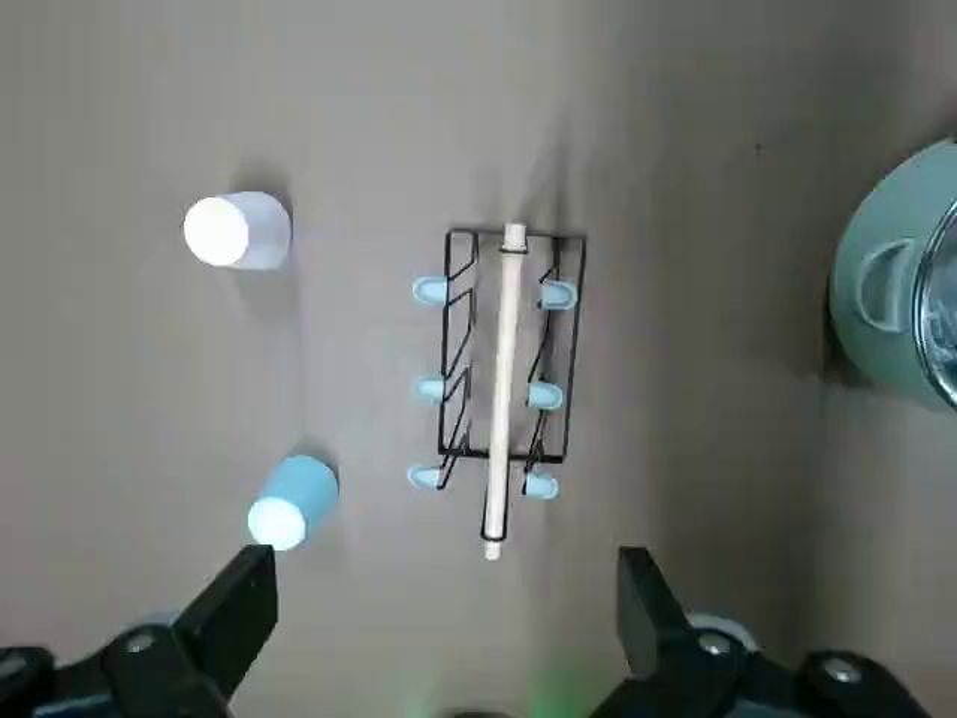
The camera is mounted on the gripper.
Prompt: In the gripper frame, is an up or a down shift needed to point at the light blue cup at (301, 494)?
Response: down

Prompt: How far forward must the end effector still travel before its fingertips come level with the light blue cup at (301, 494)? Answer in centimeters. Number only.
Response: 39.1

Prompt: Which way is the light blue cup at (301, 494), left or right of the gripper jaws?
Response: left

